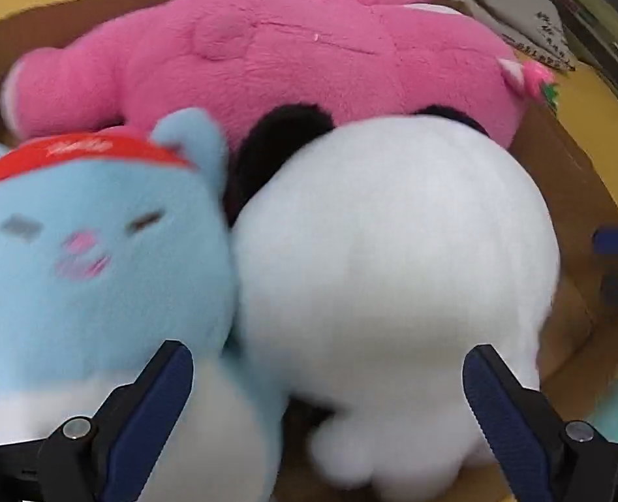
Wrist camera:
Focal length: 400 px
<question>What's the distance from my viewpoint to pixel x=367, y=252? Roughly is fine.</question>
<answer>Roughly 137 mm</answer>
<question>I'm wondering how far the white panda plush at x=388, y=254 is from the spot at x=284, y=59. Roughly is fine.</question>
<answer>Roughly 121 mm</answer>
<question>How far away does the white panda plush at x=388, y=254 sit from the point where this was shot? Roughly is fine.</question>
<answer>Roughly 136 mm</answer>
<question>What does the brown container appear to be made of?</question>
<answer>The brown container appears to be made of cardboard.</answer>
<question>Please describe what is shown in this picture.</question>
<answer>The picture shows a gripper's two dark fingers over a brown box holding a light blue and white plush toy with a red headband, a white plush toy with black ears, and a bright pink plush toy.</answer>
